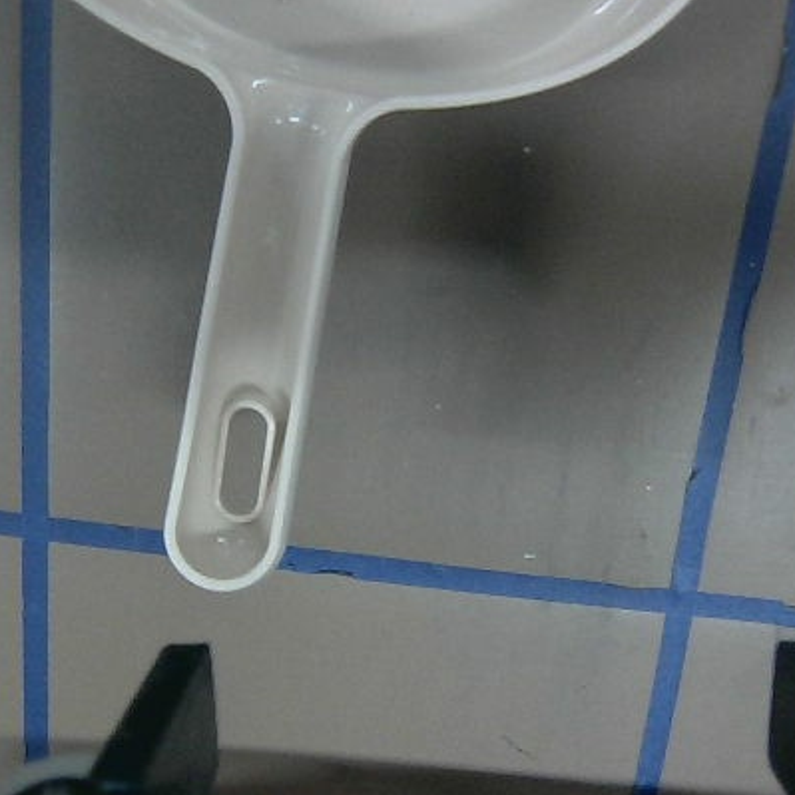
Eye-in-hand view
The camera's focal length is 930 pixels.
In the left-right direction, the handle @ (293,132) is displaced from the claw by 4.9 centimetres left.
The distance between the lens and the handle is 24.5 centimetres.
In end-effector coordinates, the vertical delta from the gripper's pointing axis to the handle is 9.6 centimetres up.
